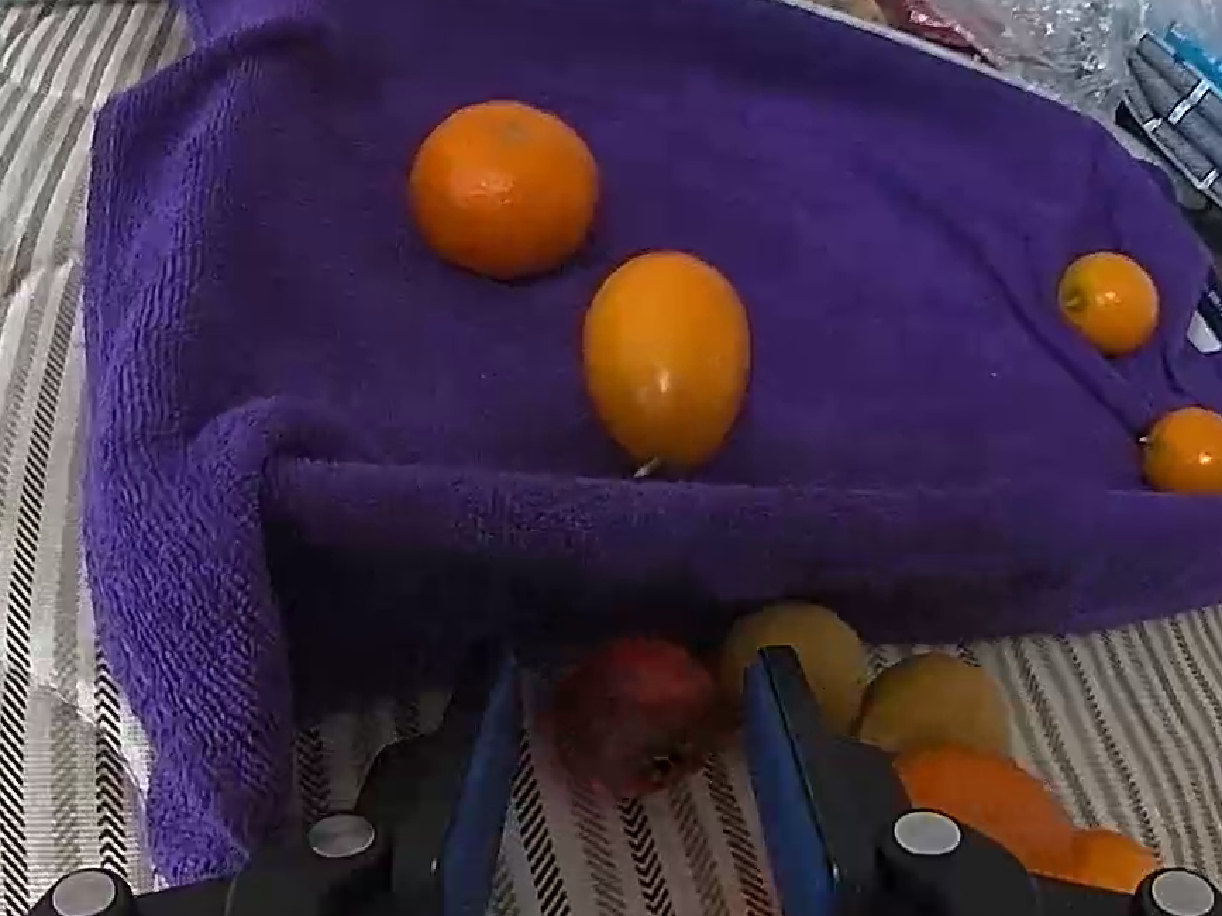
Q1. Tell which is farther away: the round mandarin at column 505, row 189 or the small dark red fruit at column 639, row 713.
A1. round mandarin

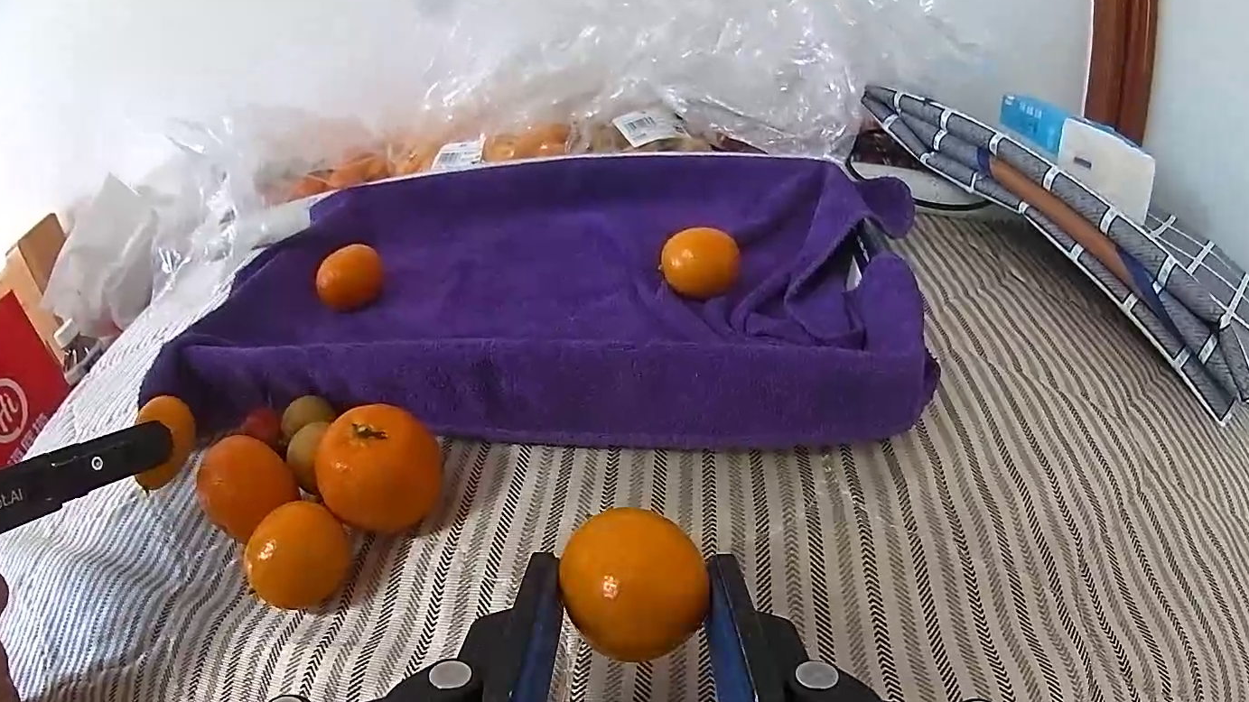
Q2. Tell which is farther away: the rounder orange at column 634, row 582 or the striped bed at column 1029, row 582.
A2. striped bed

